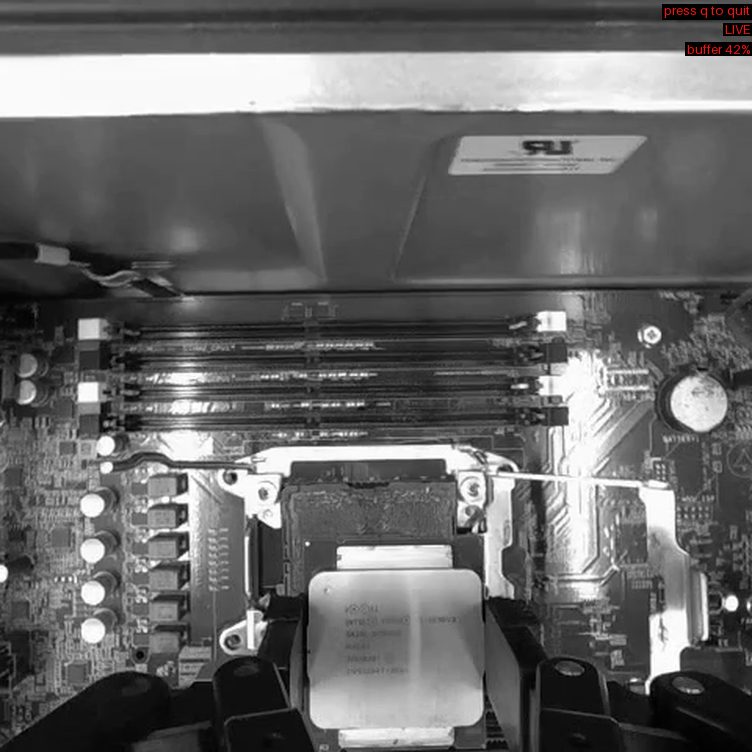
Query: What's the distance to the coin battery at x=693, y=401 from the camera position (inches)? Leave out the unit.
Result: 8.3
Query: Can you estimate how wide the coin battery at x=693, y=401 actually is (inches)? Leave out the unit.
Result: 0.9
